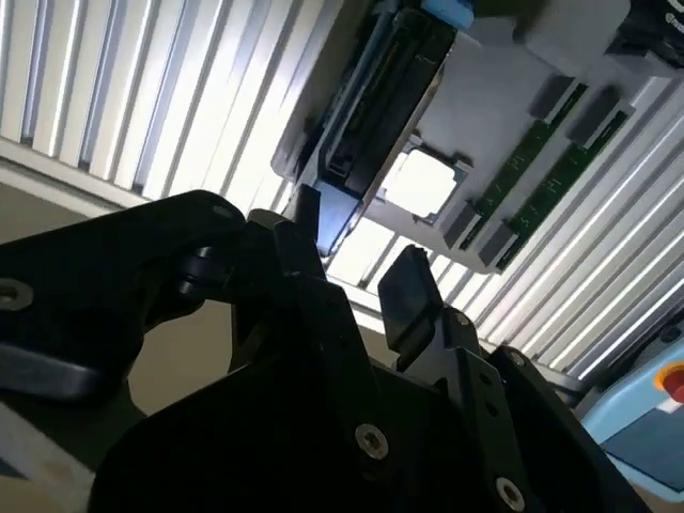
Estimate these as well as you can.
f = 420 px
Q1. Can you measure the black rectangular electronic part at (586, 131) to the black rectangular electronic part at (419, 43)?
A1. ~0.203 m

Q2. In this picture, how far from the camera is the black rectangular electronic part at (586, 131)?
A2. ~0.288 m

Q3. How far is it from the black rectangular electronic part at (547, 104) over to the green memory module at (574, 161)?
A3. ~0.048 m

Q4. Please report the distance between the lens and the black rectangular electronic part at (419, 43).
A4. ~0.143 m

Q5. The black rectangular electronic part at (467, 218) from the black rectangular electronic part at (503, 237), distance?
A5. ~0.036 m

